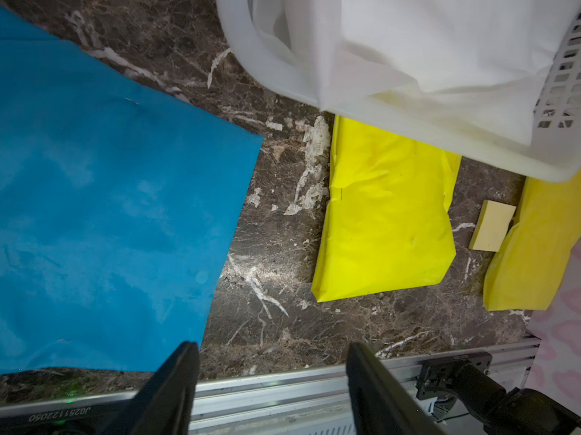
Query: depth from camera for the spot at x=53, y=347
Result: 17.8 centimeters
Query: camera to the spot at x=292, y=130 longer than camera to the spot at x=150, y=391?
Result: Yes
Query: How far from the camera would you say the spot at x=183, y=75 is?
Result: 20.1 centimeters
